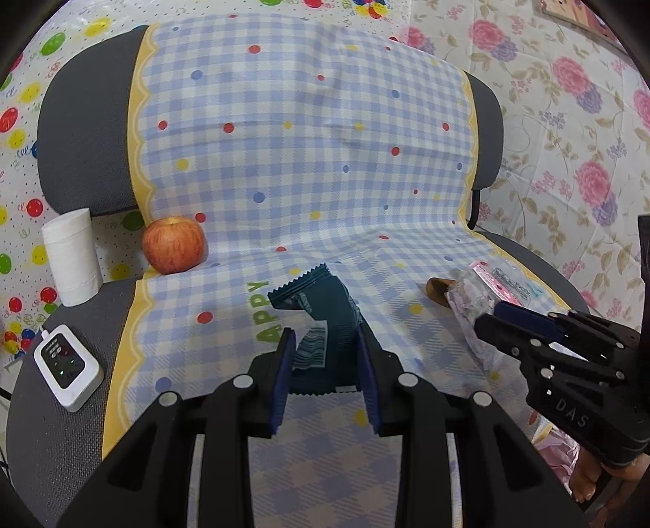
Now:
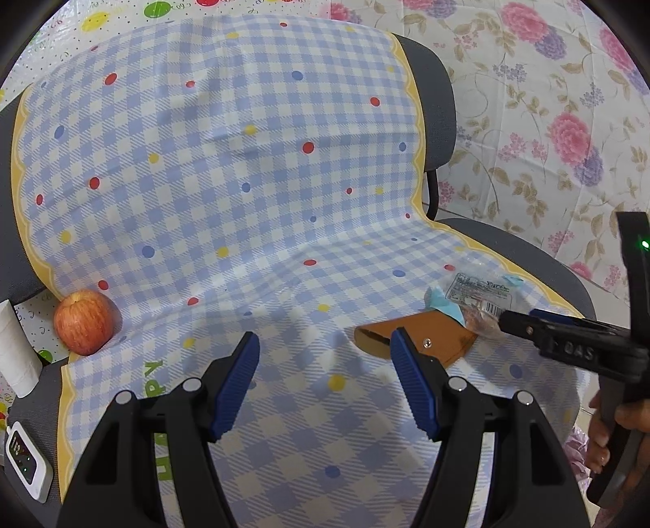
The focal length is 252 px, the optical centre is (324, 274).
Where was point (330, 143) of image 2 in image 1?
[410, 152]
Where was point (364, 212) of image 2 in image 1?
[422, 211]
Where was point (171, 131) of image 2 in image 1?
[303, 109]
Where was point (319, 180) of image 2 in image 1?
[397, 178]
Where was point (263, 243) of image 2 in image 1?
[346, 216]
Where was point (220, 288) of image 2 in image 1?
[307, 243]
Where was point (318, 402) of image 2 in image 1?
[403, 320]
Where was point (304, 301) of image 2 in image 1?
[385, 260]
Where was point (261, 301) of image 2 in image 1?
[348, 256]
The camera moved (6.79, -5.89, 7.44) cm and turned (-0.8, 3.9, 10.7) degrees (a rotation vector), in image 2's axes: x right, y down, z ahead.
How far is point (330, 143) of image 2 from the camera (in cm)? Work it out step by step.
In image 1: (410, 152)
Lens distortion: too large to triangulate
Depth ≈ 28.5 cm
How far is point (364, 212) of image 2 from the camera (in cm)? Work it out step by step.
In image 1: (422, 211)
Lens distortion: too large to triangulate
Depth ≈ 36.8 cm
